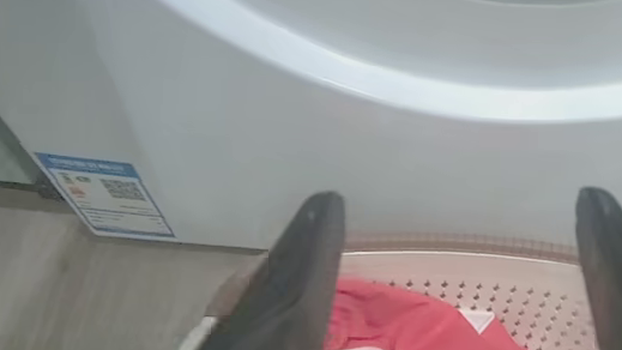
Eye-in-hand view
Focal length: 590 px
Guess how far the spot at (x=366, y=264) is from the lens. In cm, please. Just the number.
40.9
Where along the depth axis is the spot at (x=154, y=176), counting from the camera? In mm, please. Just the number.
473
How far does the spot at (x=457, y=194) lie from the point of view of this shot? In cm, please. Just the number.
41.1
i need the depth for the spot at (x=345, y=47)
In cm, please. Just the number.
34.4
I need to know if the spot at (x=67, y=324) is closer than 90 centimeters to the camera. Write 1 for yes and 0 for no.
1
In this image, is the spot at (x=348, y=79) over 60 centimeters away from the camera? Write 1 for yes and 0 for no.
0
